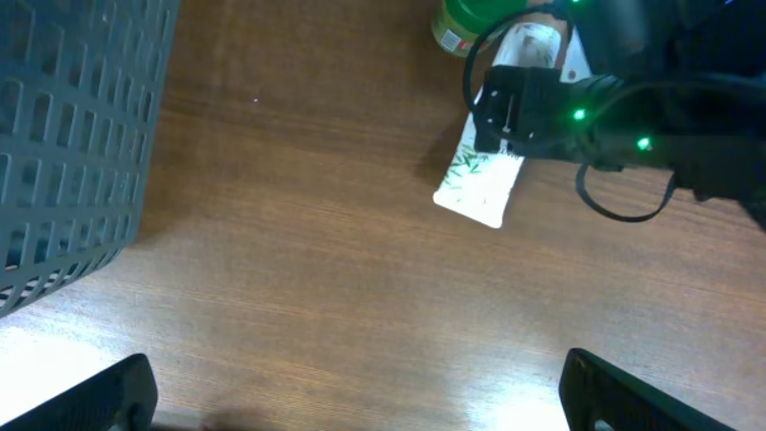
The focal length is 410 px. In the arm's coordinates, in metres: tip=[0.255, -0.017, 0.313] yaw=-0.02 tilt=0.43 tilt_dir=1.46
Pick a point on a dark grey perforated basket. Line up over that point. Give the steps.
Dark grey perforated basket: pixel (62, 58)
Going straight down, the gripper lands at: (347, 253)
Gap right in the image ≈ -0.163 m
Gap up in the image ≈ 0.124 m
Image right, in the arm's axes = (cos(yaw), sin(yaw)) = (cos(-0.02), sin(-0.02)) = (1.000, -0.020)
Image up, in the arm's axes = (-sin(yaw), cos(yaw)) = (0.020, 1.000)
Move = gap right · image right + gap up · image up = -0.163 · (1.000, -0.020) + 0.124 · (0.020, 1.000) = (-0.161, 0.127) m
Goal = tip + move = (0.255, -0.017) + (-0.161, 0.127) = (0.094, 0.110) m
Distance to move = √((-0.161)² + 0.127²) = 0.205 m
Already lined up (within 0.02 m)? 0.205 ≥ 0.02, so no
